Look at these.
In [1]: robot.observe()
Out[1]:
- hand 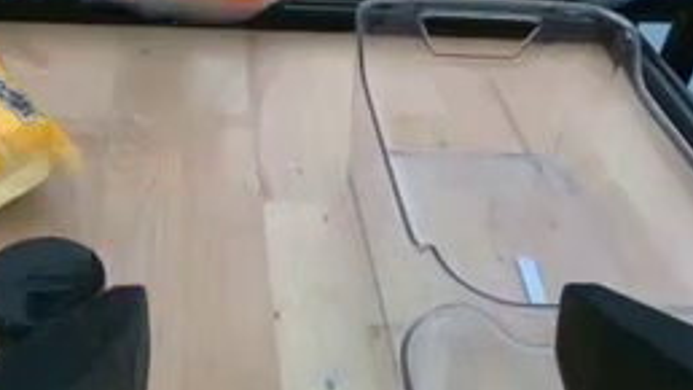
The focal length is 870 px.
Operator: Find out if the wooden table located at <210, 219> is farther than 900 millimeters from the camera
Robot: No.
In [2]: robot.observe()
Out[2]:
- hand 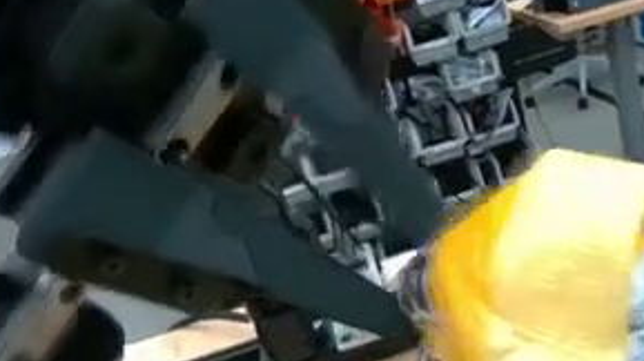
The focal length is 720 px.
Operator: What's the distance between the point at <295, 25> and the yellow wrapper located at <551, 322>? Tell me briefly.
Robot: 88 millimeters or so.
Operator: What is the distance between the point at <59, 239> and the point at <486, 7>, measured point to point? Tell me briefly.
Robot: Roughly 2093 millimeters in a straight line.
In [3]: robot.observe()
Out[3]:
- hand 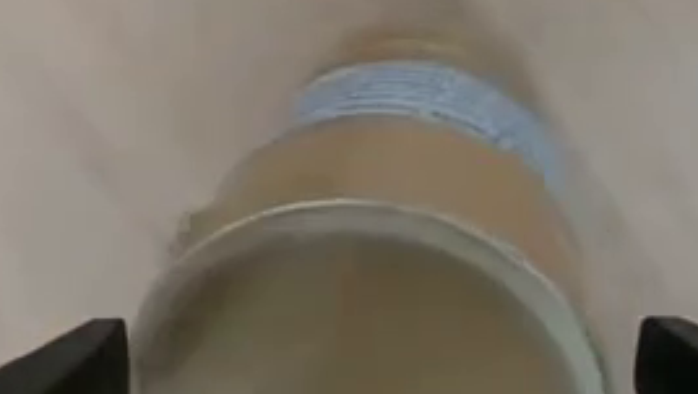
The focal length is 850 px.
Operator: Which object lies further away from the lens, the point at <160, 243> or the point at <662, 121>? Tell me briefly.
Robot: the point at <160, 243>
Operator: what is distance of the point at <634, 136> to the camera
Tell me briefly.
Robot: 193 millimeters or so.
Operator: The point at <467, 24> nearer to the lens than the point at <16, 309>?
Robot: Yes.
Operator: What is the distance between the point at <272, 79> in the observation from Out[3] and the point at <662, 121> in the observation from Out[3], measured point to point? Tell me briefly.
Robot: 89 millimeters
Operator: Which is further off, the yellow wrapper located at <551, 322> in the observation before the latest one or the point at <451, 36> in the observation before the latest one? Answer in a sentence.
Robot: It's the point at <451, 36> in the observation before the latest one.
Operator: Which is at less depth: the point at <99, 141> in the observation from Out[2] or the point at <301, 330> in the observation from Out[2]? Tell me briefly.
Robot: the point at <99, 141> in the observation from Out[2]
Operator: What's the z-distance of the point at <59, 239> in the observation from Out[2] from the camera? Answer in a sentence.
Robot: I'd say 149 millimeters.
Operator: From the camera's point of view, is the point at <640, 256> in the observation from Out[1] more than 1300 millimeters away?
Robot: No.
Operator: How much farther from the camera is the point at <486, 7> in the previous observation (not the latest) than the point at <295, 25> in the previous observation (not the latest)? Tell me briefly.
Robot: Roughly 1958 millimeters farther from the camera.
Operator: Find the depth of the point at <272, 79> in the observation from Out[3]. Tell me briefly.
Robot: Estimated at 200 millimeters.
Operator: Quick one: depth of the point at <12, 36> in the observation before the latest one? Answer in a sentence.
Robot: The depth is 162 millimeters.
